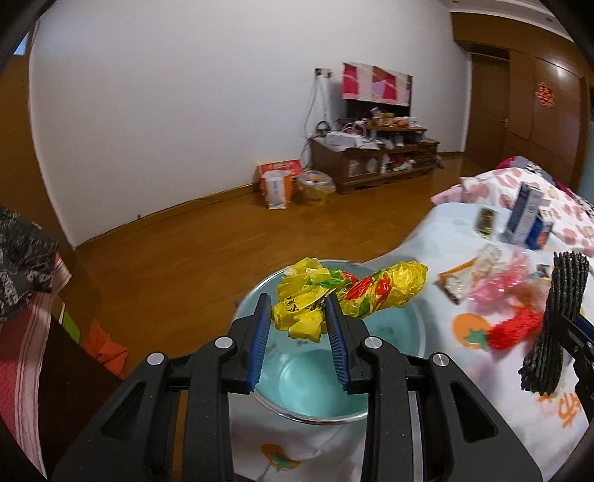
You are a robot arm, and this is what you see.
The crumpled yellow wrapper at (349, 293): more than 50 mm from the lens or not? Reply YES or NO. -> YES
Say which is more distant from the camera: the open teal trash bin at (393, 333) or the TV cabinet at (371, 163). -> TV cabinet
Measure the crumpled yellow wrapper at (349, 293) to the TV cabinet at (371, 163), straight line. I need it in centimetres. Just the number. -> 194.5
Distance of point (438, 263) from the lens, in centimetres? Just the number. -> 29.1
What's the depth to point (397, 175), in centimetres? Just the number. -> 204.1
